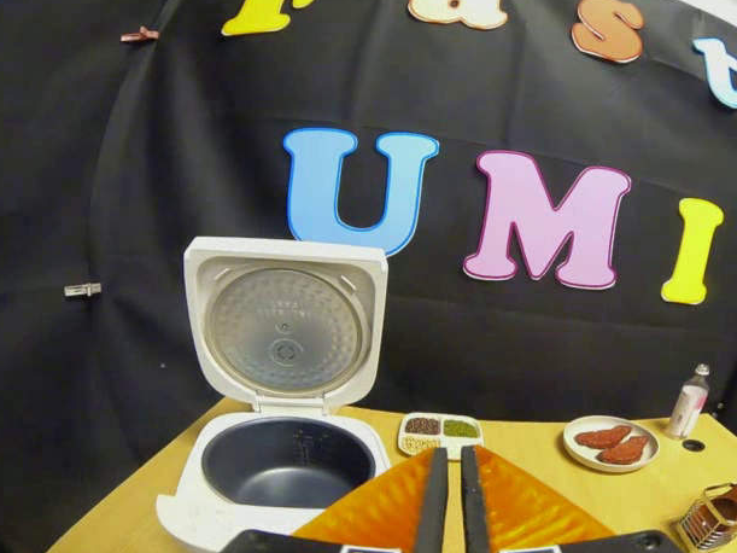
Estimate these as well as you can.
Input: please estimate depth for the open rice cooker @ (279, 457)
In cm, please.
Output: 47.4 cm
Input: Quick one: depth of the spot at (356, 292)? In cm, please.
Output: 44.2 cm
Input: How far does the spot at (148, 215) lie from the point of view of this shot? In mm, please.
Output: 828 mm
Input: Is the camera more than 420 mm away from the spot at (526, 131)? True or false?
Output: true
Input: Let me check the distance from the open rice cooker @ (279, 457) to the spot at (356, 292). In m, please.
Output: 0.287 m
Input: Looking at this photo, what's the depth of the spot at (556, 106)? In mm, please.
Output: 683 mm
